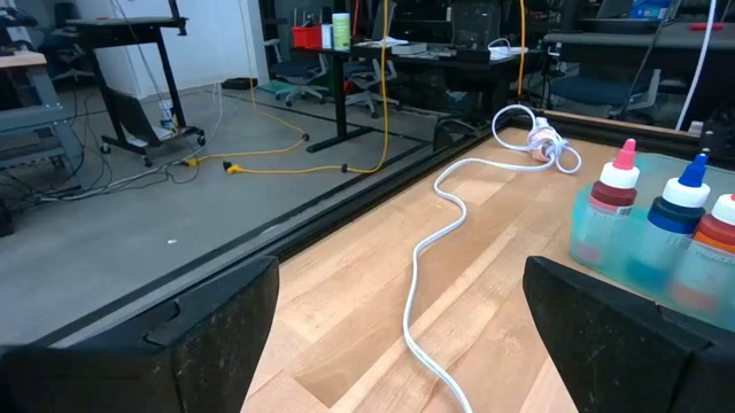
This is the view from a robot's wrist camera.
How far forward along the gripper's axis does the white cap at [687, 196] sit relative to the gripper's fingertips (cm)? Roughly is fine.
That'd be 18cm.

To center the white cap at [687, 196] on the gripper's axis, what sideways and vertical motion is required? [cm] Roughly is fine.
It's 24cm to the right and 3cm down.

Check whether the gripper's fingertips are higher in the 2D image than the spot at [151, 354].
Yes.

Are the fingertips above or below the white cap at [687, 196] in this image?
The fingertips appear below the white cap at [687, 196] in the image.

